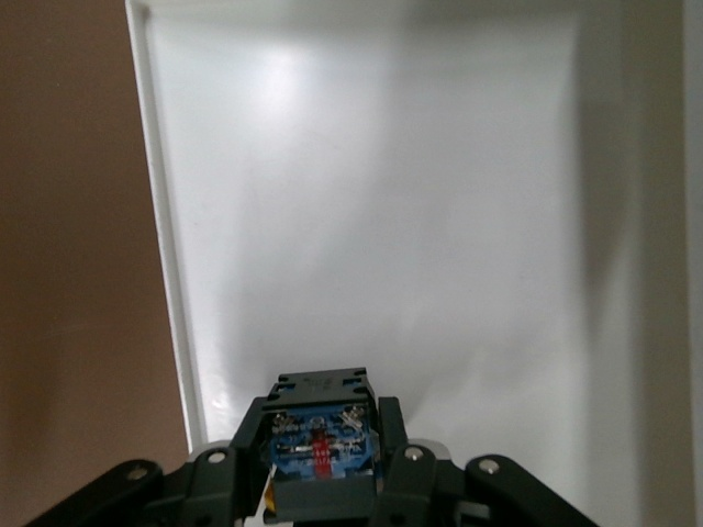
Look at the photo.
Camera distance of the red button seen at column 319, row 439 (cm)? Answer: 13.2 cm.
At what distance from the camera does the spot at column 219, row 405 appear (cm)? Answer: 17.4 cm.
Let me know whether the spot at column 214, row 357 is farther from the camera than 40 cm. (Y/N) Answer: N.
Give me the depth of the spot at column 293, row 179. Measure in cm. Answer: 16.2 cm.
